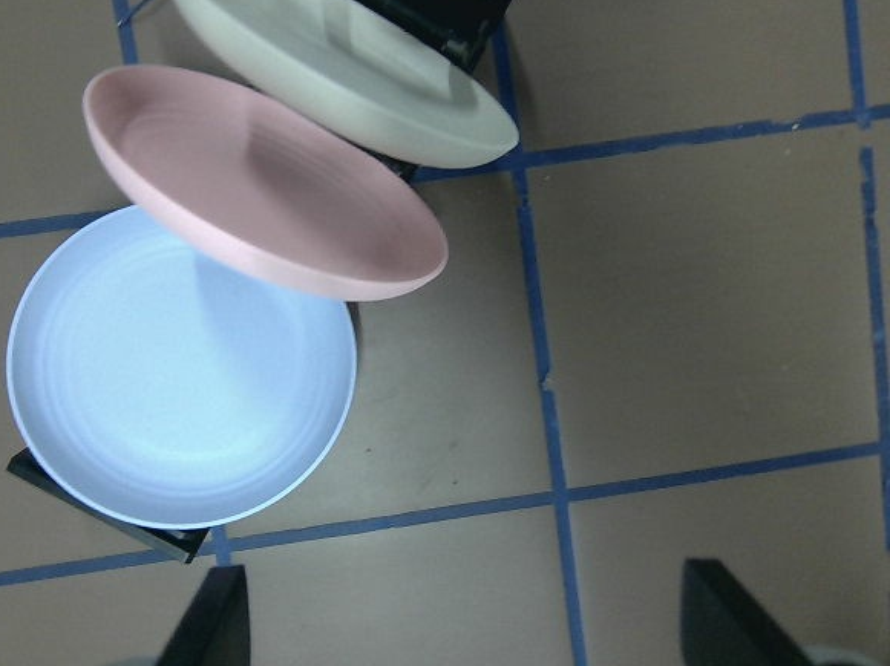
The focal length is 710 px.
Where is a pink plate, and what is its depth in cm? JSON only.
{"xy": [258, 186], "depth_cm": 37.8}
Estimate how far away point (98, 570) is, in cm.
49.9
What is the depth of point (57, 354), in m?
0.429
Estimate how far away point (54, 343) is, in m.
0.428
